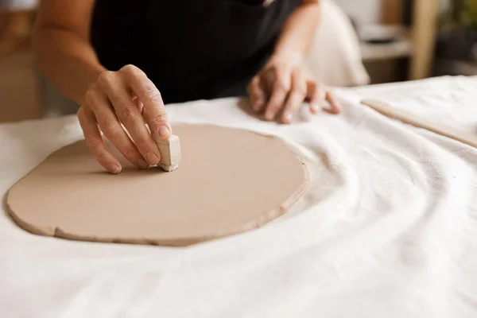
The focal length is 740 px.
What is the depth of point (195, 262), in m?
0.524
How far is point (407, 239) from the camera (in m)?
0.543
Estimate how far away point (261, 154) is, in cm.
67.9
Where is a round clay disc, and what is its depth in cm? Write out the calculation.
Location: (162, 198)
Edge pixels: (9, 207), (305, 174)
Size in pixels = √((305 - 9)² + (207 - 174)²) = 298 px
Real size ≈ 24.5 cm
Depth = focal length × real size / size in pixels = 740 × 24.5 / 298 = 60.8 cm
